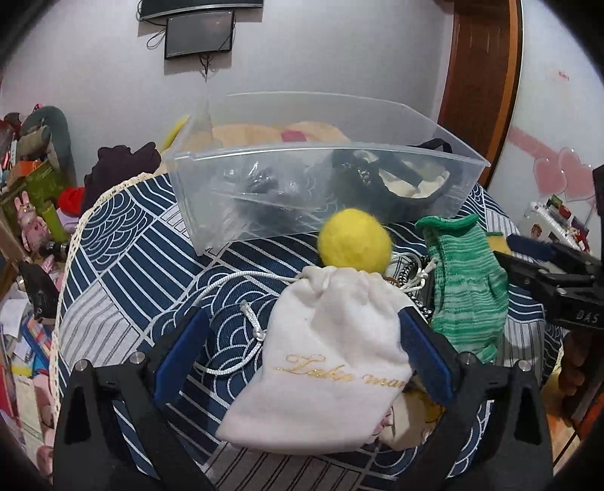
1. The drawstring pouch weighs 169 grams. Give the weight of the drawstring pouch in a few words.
169 grams
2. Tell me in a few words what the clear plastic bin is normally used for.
Storing and organizing items
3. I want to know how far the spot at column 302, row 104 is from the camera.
Roughly 23.2 centimetres
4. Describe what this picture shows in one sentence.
A gripper with blue-padded jaws is around a white drawstring pouch on a blue-and-white patterned cloth, with a yellow ball, a green knitted item and a clear plastic bin nearby in a cluttered room.
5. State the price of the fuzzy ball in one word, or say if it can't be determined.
Unknown
